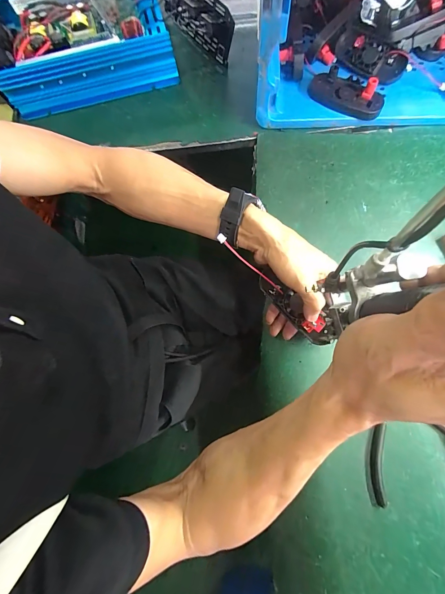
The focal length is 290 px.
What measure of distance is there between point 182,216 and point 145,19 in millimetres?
455

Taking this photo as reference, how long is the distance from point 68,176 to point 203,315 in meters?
0.274

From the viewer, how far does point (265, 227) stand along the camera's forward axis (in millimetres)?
330

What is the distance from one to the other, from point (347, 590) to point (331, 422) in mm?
267

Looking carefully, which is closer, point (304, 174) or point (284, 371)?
point (284, 371)

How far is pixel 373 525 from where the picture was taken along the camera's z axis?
32.9cm

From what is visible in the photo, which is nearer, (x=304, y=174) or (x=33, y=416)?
(x=33, y=416)

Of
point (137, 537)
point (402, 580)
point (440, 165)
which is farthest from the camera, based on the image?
point (440, 165)

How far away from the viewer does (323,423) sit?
0.626ft

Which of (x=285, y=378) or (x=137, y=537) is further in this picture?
(x=285, y=378)

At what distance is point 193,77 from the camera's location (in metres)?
0.502

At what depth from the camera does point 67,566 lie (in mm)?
202

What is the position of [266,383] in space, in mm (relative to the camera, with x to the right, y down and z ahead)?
(59, 112, 384)

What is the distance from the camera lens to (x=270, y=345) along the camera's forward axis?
390 millimetres

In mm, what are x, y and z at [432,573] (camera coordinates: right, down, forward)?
(225, 293, 317)

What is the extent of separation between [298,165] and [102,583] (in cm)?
51.1

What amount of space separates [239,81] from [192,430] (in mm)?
1003

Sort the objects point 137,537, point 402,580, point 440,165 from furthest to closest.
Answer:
point 440,165 > point 402,580 > point 137,537

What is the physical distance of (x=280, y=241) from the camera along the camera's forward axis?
0.325 metres

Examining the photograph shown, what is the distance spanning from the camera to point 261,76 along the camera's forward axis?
1.275 ft

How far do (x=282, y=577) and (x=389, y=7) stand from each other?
2.769 ft

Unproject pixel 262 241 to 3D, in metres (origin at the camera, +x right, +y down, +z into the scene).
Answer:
(0.048, -0.067, 0.335)

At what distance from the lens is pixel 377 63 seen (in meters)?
0.444
